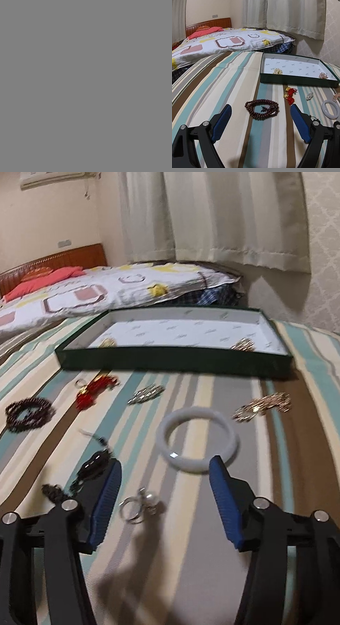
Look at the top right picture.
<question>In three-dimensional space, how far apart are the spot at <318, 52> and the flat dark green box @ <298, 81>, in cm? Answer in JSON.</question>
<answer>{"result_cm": 85}</answer>
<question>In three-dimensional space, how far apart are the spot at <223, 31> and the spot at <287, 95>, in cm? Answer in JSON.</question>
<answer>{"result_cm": 194}</answer>
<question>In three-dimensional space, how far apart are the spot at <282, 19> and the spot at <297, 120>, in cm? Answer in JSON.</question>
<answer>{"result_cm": 117}</answer>
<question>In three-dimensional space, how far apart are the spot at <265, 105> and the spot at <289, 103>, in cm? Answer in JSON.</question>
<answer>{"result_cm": 6}</answer>
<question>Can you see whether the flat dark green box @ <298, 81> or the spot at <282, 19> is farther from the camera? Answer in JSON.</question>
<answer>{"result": "spot at <282, 19>"}</answer>
